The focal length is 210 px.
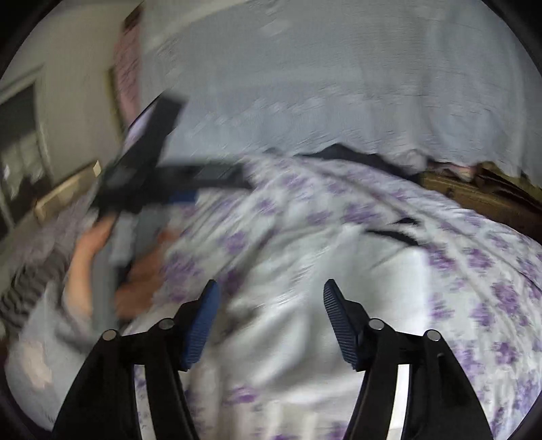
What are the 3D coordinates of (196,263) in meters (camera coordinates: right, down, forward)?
(-0.107, 0.047, 0.283)

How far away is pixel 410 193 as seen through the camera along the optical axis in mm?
324

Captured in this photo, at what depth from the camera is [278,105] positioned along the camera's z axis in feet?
1.818

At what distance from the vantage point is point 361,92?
1.394 feet

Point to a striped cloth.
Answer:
(20,288)

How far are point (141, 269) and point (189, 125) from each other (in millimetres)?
748

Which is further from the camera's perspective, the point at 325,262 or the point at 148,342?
the point at 325,262

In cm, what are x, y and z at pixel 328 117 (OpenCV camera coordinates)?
(15.8, -31.8, 51.4)

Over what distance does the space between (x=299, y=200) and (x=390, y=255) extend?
0.211 meters

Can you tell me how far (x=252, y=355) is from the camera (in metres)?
0.173

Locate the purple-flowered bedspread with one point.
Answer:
(491, 288)

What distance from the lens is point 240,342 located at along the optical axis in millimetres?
189

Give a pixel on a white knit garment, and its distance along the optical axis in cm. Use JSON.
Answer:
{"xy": [305, 304], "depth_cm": 21.3}

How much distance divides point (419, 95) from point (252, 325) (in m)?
0.584

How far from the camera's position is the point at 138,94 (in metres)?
0.705

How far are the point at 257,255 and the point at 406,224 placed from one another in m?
0.245

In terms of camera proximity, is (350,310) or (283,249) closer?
(350,310)

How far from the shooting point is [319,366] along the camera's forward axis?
6.30 inches

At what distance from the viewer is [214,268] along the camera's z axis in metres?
0.275

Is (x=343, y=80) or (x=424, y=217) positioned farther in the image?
(x=343, y=80)
